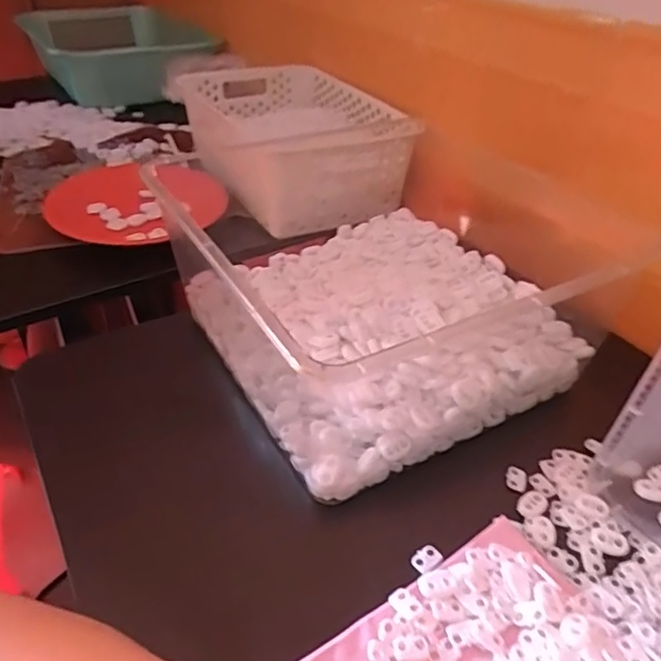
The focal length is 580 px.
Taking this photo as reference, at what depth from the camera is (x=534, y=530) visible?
0.372 m

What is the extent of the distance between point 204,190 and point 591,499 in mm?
577

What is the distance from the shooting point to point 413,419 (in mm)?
383

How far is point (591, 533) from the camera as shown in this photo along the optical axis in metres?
0.373

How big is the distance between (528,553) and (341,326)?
0.203 m

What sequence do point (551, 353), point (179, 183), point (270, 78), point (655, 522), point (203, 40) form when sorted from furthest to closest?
1. point (203, 40)
2. point (270, 78)
3. point (179, 183)
4. point (551, 353)
5. point (655, 522)

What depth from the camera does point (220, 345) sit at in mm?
472

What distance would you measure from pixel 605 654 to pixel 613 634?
0.62 inches

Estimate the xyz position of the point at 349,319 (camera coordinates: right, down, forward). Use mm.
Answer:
(15, -9, 452)

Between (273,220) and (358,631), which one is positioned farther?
(273,220)

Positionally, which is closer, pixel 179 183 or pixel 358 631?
pixel 358 631

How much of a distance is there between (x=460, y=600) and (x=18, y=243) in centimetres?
53.6

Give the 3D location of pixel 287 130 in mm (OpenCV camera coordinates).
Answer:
(-66, -304, 881)

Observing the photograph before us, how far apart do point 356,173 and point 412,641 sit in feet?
1.609

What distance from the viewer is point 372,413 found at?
38.7cm

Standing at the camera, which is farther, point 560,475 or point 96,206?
point 96,206

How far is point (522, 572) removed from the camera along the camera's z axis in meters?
0.339

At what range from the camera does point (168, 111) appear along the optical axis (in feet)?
2.916

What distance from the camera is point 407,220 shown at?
1.942 ft

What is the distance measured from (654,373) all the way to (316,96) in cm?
65.5

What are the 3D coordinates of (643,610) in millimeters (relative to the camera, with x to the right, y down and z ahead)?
(181, 161, 334)

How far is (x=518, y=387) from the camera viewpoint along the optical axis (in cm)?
42.8

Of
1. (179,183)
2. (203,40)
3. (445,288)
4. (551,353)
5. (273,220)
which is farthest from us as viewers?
(203,40)
